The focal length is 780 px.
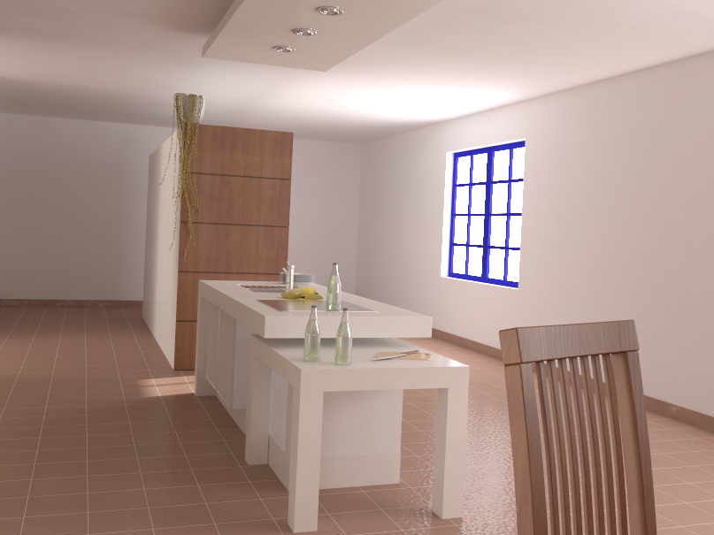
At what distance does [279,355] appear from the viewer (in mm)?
3446

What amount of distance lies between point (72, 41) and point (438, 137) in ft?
15.0

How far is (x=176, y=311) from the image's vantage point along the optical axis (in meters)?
6.37

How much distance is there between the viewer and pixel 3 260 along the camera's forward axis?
10.3 m

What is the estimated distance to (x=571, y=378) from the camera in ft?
4.34

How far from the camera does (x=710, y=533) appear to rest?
329 centimetres

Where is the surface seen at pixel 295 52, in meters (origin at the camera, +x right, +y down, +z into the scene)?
(-0.40, -1.43, 5.17)

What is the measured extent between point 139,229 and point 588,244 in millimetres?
6585

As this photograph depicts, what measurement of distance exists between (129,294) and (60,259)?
1004mm

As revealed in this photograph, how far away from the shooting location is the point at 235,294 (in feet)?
15.0

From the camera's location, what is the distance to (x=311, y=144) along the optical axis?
37.8ft

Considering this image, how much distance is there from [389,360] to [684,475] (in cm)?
184

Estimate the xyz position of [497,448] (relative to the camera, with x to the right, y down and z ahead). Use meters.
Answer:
(0.80, 1.03, 4.46)

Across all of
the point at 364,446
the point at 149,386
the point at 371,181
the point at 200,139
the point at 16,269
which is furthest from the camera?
the point at 371,181

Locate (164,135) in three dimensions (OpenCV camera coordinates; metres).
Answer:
(-2.66, -1.82, 10.82)

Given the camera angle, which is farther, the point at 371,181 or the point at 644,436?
the point at 371,181

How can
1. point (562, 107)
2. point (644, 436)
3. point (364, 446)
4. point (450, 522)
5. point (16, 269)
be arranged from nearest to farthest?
point (644, 436)
point (450, 522)
point (364, 446)
point (562, 107)
point (16, 269)

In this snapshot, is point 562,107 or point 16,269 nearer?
point 562,107

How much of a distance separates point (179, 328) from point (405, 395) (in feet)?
6.36

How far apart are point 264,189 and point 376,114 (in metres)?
2.58

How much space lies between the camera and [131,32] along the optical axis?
17.8 ft

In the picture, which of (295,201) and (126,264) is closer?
(126,264)

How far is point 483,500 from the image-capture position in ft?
11.8
